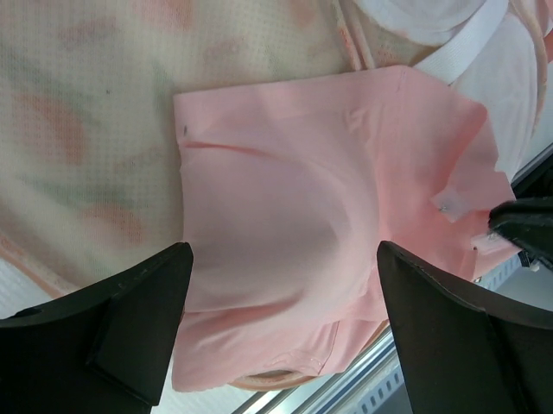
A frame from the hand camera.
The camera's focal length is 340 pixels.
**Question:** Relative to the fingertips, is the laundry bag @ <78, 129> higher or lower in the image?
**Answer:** higher

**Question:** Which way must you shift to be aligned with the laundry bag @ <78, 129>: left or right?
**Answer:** left

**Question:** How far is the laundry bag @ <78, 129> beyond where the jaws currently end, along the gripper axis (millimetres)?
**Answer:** 30

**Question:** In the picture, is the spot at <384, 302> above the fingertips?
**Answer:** no

